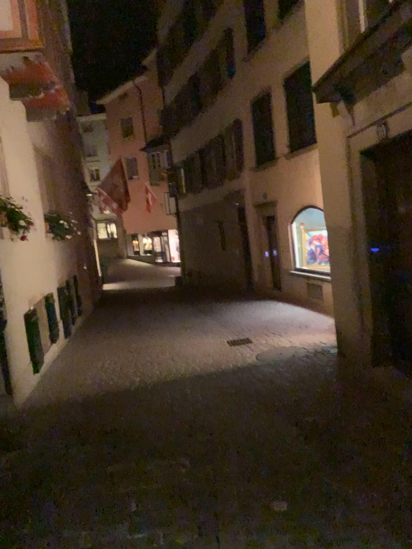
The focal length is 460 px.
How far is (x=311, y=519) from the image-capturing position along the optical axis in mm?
2484

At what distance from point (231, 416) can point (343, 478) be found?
146cm

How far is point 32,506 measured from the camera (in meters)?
2.96

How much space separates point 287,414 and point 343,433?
2.06 feet

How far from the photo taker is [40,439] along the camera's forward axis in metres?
4.05

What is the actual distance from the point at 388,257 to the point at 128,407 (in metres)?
3.12

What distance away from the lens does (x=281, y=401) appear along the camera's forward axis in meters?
4.41

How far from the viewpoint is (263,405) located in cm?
434

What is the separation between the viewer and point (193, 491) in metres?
2.92

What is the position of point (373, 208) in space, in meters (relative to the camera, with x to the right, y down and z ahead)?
(1.71, -0.61, 4.66)

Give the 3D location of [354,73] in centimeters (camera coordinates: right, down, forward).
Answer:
(135, -177, 414)

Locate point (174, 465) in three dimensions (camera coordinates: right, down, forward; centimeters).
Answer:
(-22, 142, 330)

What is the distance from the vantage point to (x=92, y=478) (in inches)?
128

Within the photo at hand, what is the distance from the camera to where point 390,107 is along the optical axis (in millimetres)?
3832

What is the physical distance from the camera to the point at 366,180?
4.59 metres

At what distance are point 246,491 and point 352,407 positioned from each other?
157 centimetres
